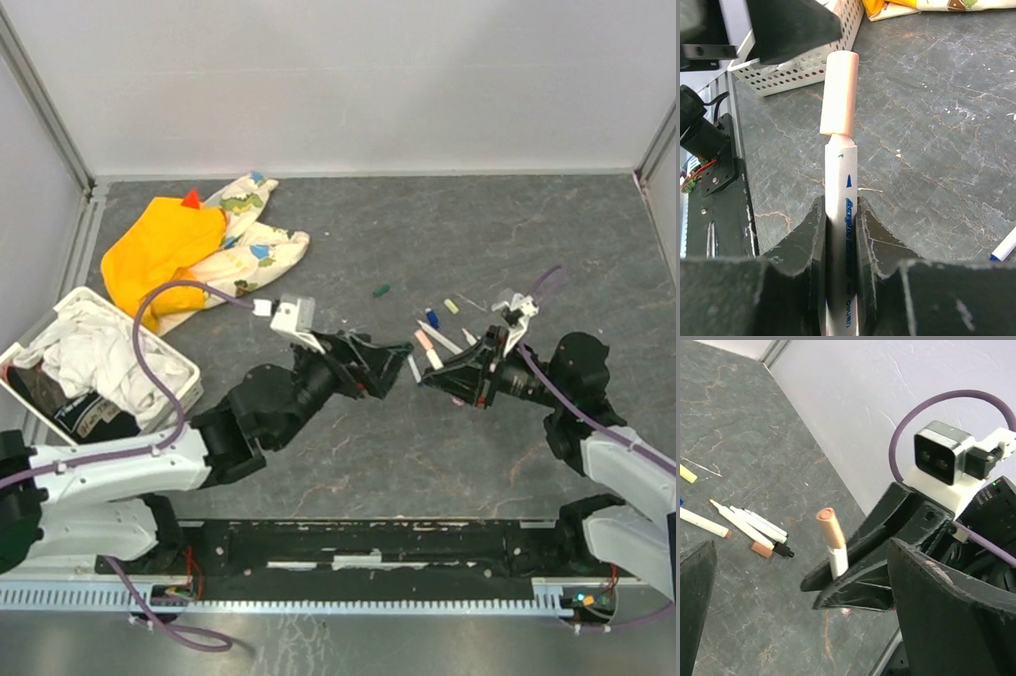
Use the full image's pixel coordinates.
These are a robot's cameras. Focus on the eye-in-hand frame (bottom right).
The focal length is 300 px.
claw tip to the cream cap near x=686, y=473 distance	12.3in.
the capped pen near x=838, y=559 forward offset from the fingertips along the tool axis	1.2in.
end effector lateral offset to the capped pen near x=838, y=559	Right 1.0in.
